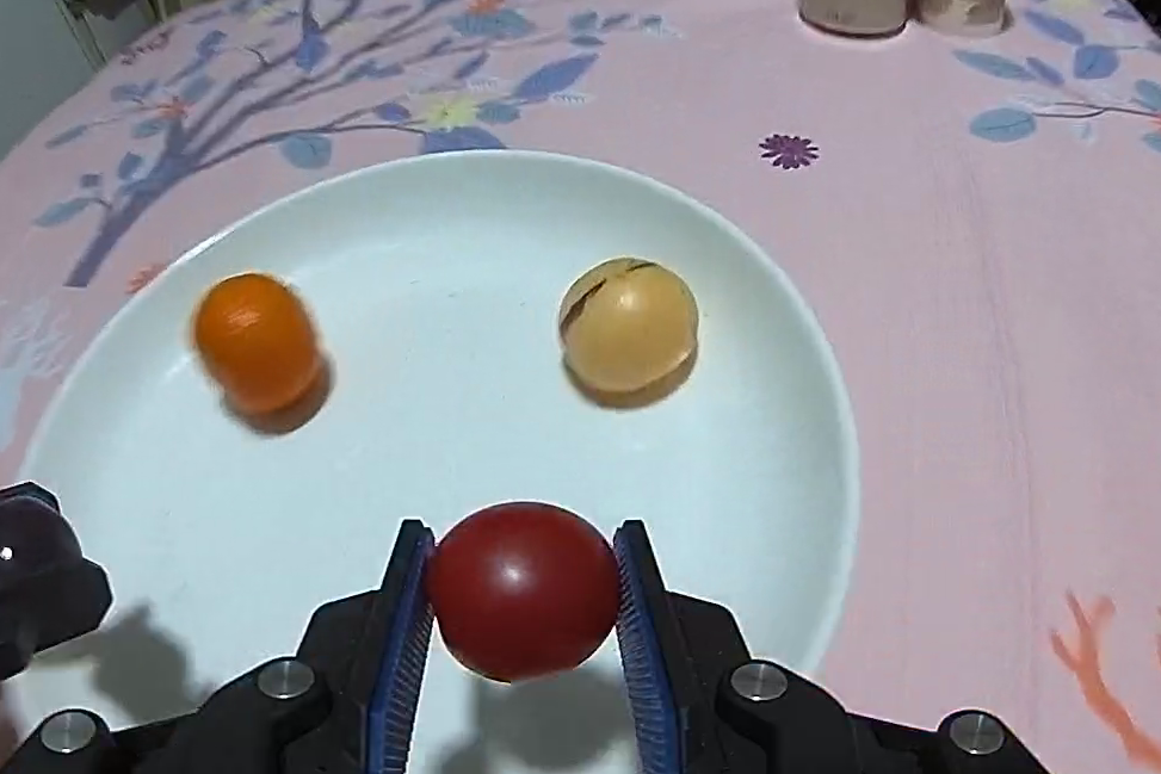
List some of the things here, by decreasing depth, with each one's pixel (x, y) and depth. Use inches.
- yellow fruit: [255, 336], 8.5 in
- beige round nut: [627, 324], 8.0 in

